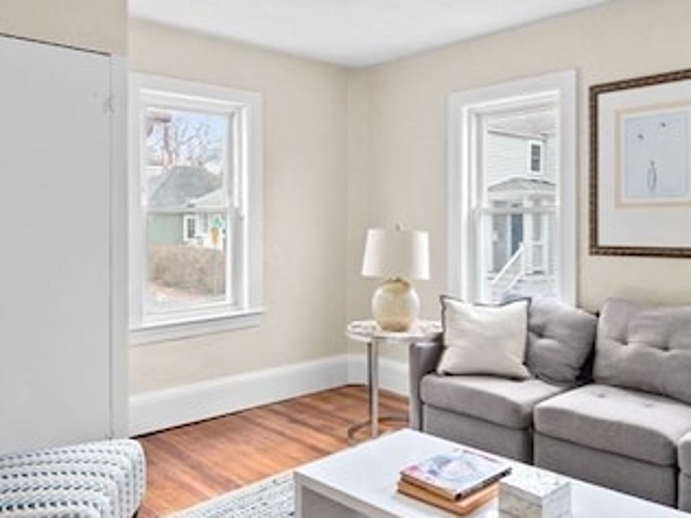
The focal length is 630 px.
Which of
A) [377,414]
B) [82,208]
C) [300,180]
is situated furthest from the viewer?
[300,180]

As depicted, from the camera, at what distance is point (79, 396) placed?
3021mm

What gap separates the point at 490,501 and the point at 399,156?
299cm

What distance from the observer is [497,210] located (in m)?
4.13

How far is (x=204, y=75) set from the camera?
406 cm

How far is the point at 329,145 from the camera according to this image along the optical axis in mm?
4804

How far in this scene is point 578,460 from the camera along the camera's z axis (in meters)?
2.77

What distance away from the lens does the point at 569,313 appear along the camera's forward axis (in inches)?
133

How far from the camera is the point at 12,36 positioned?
9.02 feet

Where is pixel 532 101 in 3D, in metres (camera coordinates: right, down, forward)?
(1.17, -0.99, 3.83)

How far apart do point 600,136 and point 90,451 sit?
9.59ft

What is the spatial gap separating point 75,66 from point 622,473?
2.98 metres

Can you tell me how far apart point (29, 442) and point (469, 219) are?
281 cm

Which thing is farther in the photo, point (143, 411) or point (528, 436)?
point (143, 411)

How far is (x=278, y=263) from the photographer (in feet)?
15.0

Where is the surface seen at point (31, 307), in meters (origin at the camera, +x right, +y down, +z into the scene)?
(-1.36, 0.20, 2.87)

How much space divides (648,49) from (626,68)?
0.15 metres

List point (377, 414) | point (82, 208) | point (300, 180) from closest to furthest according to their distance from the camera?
point (82, 208), point (377, 414), point (300, 180)

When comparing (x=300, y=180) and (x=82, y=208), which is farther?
(x=300, y=180)

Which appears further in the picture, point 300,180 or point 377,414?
point 300,180

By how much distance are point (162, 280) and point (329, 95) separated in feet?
6.09

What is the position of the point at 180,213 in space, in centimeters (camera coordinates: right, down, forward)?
(-104, -30, 411)

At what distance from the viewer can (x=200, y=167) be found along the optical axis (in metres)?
4.21
